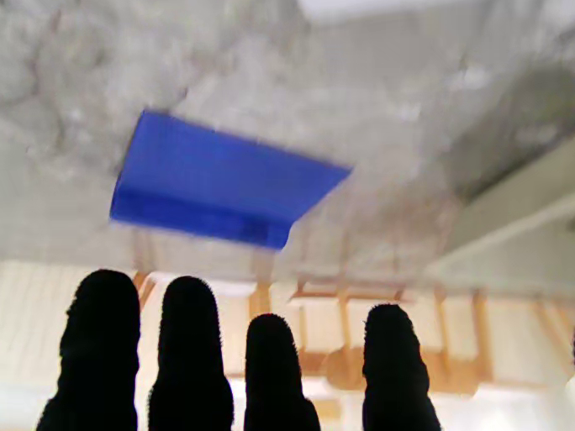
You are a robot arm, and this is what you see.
pixel (256, 290) camera distance (mm): 534
real distance pixel (488, 143) to pixel (548, 34) (mm): 73
depth reading for pixel (186, 130) (mm): 220
range to pixel (488, 143) (mm): 218
